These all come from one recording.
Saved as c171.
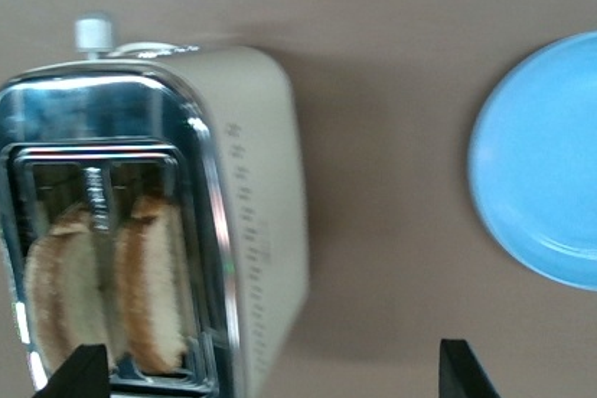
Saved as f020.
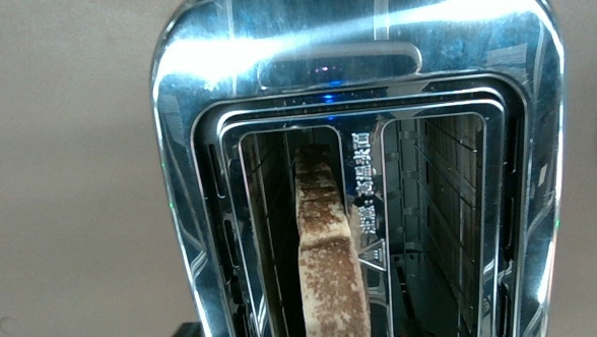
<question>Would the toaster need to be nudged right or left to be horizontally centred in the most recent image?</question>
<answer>Left</answer>
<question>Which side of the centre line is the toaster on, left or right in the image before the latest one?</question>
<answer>Left</answer>
